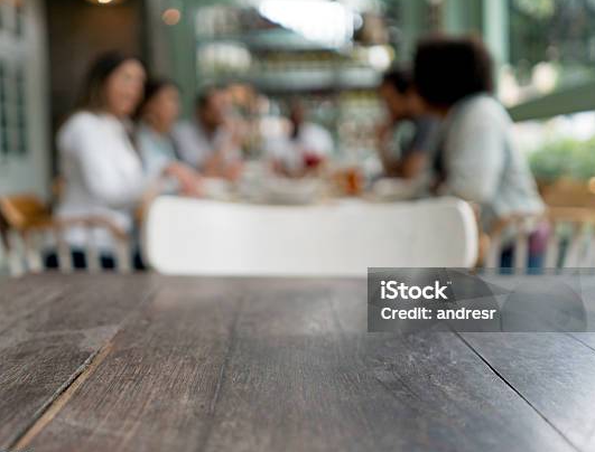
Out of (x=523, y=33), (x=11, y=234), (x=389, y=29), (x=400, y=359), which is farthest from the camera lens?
(x=389, y=29)

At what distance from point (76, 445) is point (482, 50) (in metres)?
3.04

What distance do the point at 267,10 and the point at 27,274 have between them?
26.5ft

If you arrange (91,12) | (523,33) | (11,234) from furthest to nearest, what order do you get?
(91,12) → (523,33) → (11,234)

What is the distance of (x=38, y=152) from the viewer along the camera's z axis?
769 cm

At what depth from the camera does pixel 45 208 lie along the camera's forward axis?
3.07m

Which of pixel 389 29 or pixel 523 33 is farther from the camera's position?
pixel 389 29

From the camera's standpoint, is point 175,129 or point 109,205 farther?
point 175,129

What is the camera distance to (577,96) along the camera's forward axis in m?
3.63

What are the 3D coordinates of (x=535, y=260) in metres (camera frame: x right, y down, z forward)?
(0.92, 0.13, 2.96)

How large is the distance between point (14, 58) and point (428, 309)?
6.91 meters

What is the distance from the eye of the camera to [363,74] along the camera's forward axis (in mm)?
9196

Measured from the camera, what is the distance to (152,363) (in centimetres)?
73

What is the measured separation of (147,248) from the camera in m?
1.69

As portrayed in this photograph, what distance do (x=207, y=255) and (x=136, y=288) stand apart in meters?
0.53

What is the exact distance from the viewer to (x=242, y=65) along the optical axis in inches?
359

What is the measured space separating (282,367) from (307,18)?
8712 mm

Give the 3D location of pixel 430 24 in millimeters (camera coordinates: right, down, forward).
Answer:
(1501, -2276, 8533)

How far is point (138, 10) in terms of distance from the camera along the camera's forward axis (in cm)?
756

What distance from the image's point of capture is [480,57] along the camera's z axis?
3.25 m

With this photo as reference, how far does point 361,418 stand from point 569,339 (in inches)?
13.4

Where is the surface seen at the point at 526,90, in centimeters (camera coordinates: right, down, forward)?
(149, -89, 495)

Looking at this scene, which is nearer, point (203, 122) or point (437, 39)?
point (437, 39)
